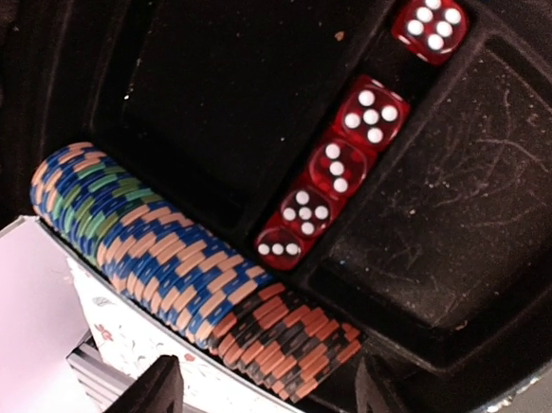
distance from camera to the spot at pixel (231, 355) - 97 mm
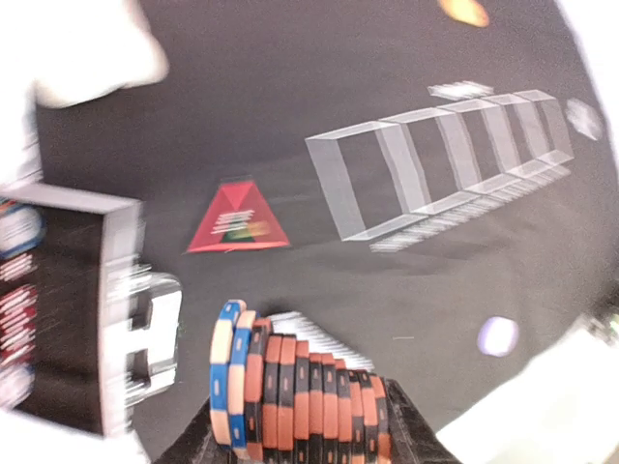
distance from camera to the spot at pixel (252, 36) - 268 mm
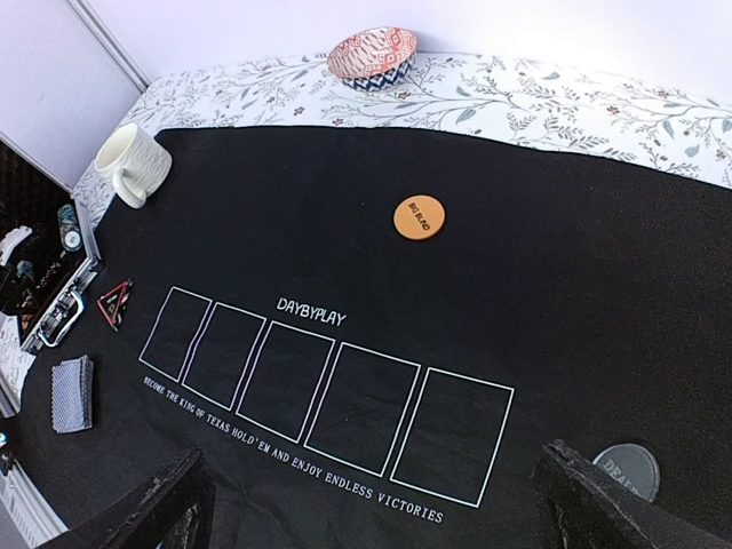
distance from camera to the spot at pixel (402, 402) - 295 mm
